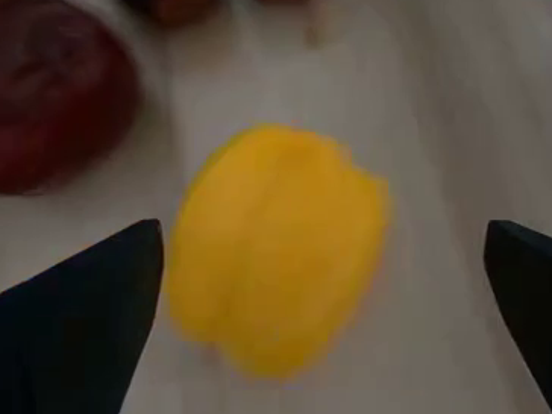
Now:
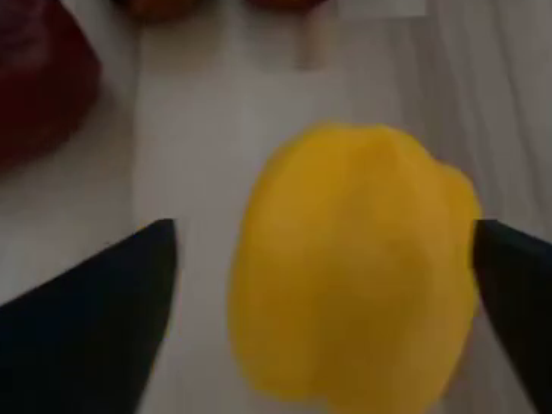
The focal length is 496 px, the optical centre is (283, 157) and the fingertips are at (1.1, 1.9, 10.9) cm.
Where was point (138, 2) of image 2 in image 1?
[162, 11]
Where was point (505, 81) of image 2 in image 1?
[489, 29]
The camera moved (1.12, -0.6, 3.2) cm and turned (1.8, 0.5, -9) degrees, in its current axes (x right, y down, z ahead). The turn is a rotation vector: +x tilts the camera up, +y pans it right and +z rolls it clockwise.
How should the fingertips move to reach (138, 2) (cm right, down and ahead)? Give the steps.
Match in image 1: (162, 11)
Lens distortion: small
Corrected for the turn = (162, 11) rotated by (-1.8, -0.5, 9) degrees = (182, 10)
Disparity in x = 182 - 138 = 44 px
Pixels from centre = 182 - 283 = -101 px
Depth = (focal length · move right - pixels from centre · move ahead) / disparity = (496 · 1.12 - (-101) · 3.2) / 44 = (555.52 - (-323.2)) / 44 = 878.72 / 44 = 20.0 cm
Right of the camera = (x - centre x) · depth / focal length = (138 - 283) · 20.0 / 496 = -5.8 cm
Down from the camera = (y - centre y) · depth / focal length = (2 - 157) · 20.0 / 496 = -6.2 cm
Offset = (right, down, depth) - fingertips = (-5.8, -6.2, 20.0) - (1.1, 1.9, 10.9) = (-6.9, -8.1, 9.1) cm
Between the fingers? no
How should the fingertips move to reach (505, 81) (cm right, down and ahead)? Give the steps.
Match in image 1: (489, 29)
Lens distortion: small
Corrected for the turn = (489, 29) rotated by (-1.8, -0.5, 9) degrees = (499, 79)
Disparity in x = 499 - 505 = -6 px, too small to triangulate
Depth by eye ≈ 21.2 cm
Right of the camera = (x - centre x) · depth / focal length = (505 - 283) · 21.2 / 496 = 9.5 cm
Down from the camera = (y - centre y) · depth / focal length = (81 - 157) · 21.2 / 496 = -3.2 cm
Offset = (right, down, depth) - fingertips = (9.5, -3.2, 21.2) - (1.1, 1.9, 10.9) = (8.4, -5.1, 10.3) cm
Between the fingers? no
